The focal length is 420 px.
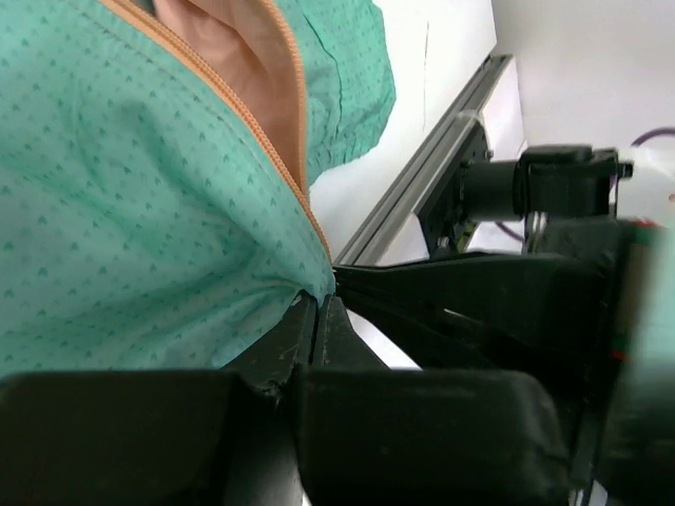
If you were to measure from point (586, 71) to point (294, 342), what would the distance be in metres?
0.654

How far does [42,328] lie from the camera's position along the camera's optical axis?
0.130 meters

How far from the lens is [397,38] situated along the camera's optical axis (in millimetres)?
337

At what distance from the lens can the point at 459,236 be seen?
43.9 centimetres

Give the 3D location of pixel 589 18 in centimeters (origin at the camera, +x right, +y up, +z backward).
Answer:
(32.6, 30.9, -53.1)

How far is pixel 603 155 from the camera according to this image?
33.6 cm

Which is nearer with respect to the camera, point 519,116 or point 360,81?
point 360,81

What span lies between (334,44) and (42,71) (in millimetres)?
149

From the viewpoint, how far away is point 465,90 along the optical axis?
0.468m

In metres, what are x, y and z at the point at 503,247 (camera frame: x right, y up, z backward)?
(0.234, 0.014, -0.582)

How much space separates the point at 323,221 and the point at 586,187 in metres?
0.226

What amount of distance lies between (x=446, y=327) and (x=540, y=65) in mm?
610

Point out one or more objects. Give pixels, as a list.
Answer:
- lowest zipper teeth (315, 222)

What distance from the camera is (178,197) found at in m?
0.142

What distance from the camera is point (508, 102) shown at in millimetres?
573

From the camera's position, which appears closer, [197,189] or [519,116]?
[197,189]

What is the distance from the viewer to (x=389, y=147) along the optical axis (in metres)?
0.334

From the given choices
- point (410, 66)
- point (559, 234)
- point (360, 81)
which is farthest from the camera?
point (410, 66)
